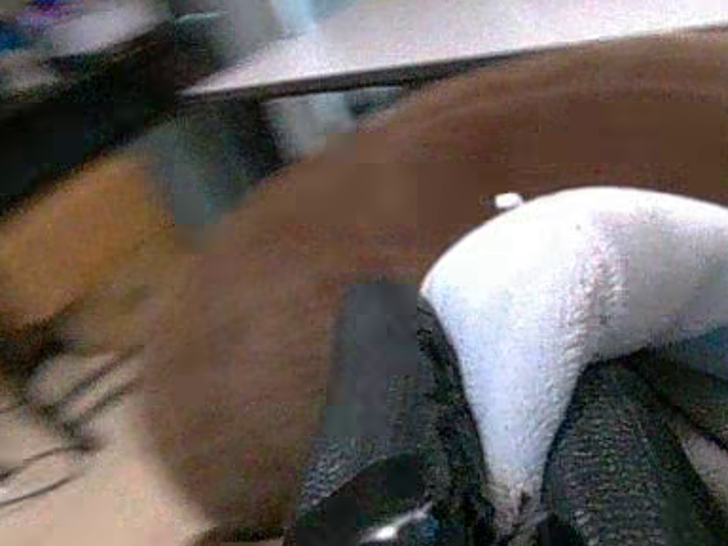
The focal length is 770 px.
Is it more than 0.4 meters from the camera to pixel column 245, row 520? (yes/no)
yes

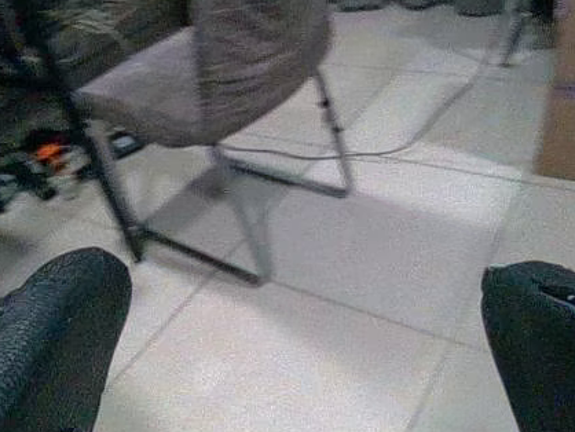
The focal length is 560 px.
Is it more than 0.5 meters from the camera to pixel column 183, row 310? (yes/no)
yes

